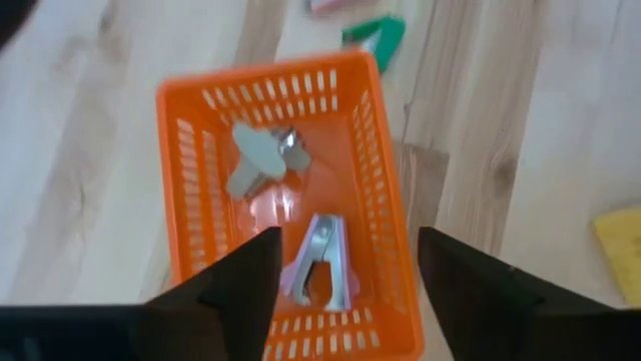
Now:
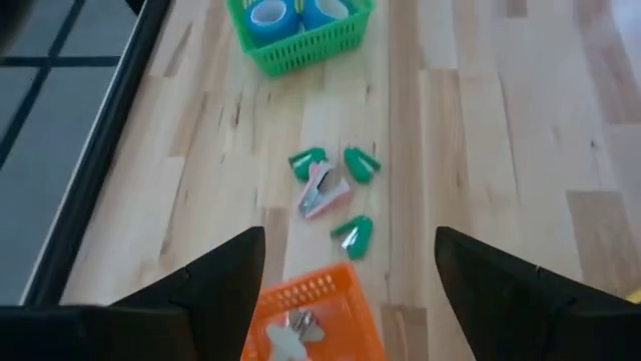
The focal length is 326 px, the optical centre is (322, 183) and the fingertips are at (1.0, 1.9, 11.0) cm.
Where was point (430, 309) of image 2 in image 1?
[453, 156]
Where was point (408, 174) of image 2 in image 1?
out of view
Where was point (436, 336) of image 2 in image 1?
[453, 187]
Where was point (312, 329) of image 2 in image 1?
[296, 152]
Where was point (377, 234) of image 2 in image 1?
[407, 46]
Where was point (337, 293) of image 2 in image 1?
[337, 115]
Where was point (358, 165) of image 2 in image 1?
out of view
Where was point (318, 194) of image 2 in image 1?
out of view
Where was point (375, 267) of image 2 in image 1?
[394, 90]
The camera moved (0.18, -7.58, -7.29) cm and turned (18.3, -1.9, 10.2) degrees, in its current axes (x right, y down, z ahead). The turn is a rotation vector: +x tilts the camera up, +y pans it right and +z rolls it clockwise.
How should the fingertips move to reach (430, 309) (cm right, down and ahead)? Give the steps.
Match in image 1: (453, 156)
Lens distortion: small
With the camera's turn undone = (453, 156) rotated by (-18.3, 1.9, -10.2) degrees = (470, 237)
Disparity in y = 237 − 309 = -72 px
Pixels from centre = 237 − 183 = 54 px
Depth = (focal length × move down − pixels from centre × move ahead) / disparity = (326 × (-7.58) − 54 × (-7.29)) / (-72) = (-2471.08 − (-393.66)) / (-72) = -2077.42 / (-72) = 28.9 cm
Right of the camera = (x − centre x) × depth / focal length = (430 − 322) × 28.9 / 326 = 9.6 cm
Down from the camera = (y − centre y) × depth / focal length = (309 − 183) × 28.9 / 326 = 11.2 cm
From the fingertips = (right, down, depth) − fingertips = (9.6, 11.2, 28.9) − (1.0, 1.9, 11.0) = (8.6, 9.3, 17.9) cm
Between the fingers? no
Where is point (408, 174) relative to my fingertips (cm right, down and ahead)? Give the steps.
Match in image 1: out of view, so can't triangulate
Estimated depth ≈ 33.0 cm
Right of the camera = (x − centre x) × depth / focal length = (408 − 322) × 33.0 / 326 = 8.7 cm
Down from the camera = (y − centre y) × depth / focal length = (174 − 183) × 33.0 / 326 = -0.9 cm
From the fingertips = (right, down, depth) − fingertips = (8.7, -0.9, 33.0) − (1.0, 1.9, 11.0) = (7.7, -2.8, 22.0) cm
Between the fingers? no
